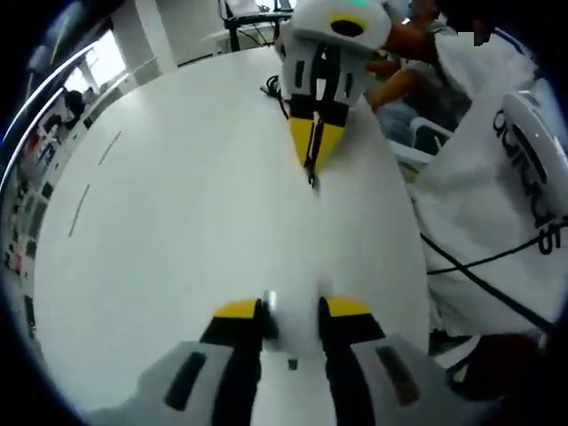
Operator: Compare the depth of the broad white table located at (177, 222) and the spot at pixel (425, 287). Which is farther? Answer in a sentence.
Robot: Between the broad white table located at (177, 222) and the spot at pixel (425, 287), the more distant from the lens is the broad white table located at (177, 222).
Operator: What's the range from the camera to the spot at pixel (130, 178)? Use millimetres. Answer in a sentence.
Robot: Relative to the camera, the spot at pixel (130, 178) sits at a depth of 213 mm.
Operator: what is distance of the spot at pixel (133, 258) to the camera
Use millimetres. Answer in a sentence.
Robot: Along the camera's viewing axis, the spot at pixel (133, 258) is 154 mm out.
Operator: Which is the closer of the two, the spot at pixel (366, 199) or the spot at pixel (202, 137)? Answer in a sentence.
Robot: In the comparison between the spot at pixel (366, 199) and the spot at pixel (202, 137), the closer to the camera is the spot at pixel (366, 199).
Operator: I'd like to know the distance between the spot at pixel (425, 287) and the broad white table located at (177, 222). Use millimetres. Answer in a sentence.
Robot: The straight-line distance between the spot at pixel (425, 287) and the broad white table located at (177, 222) is 250 mm.
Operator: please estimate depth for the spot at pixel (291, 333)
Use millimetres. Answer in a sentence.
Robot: Looking through the camera, the spot at pixel (291, 333) is about 92 mm away.
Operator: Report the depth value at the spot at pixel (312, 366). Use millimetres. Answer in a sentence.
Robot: The spot at pixel (312, 366) has a depth from the camera of 106 mm.
